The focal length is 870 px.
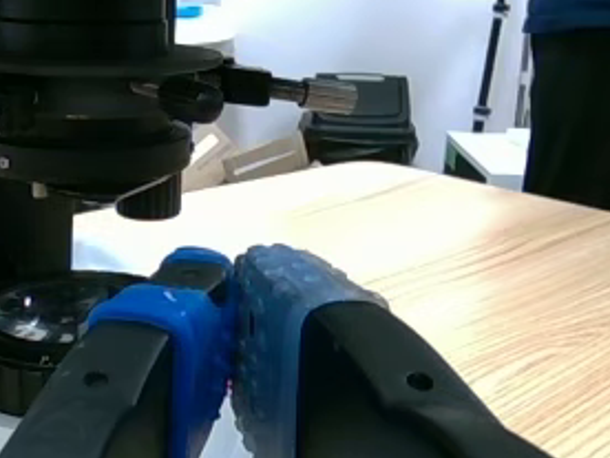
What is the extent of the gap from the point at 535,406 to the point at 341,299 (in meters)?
0.274

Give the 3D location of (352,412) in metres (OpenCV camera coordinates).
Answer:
(0.005, 0.021, 0.099)

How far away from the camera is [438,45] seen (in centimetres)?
247.1

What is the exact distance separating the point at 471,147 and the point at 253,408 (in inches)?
78.21

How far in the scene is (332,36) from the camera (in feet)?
6.952

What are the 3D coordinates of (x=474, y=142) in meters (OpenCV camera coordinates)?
(0.382, -0.196, 2.127)

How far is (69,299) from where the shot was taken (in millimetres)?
203

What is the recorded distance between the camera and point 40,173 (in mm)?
171

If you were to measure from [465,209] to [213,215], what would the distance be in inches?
7.36

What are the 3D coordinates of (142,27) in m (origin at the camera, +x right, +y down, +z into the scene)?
(-0.033, -0.041, 0.177)

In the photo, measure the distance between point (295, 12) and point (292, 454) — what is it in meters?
1.954

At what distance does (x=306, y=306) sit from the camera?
11.1 centimetres

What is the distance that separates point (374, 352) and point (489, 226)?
532 mm

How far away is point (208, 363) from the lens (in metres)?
0.118

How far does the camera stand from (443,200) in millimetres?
680

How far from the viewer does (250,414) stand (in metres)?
0.129

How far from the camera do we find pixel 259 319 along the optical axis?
4.83 inches

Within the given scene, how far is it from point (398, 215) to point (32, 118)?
0.478 metres
